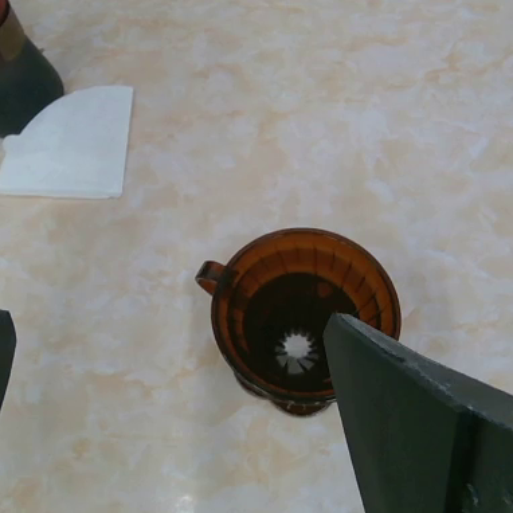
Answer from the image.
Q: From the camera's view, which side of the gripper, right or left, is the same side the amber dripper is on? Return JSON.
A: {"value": "right"}
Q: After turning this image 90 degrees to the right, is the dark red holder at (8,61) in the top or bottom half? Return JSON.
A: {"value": "top"}
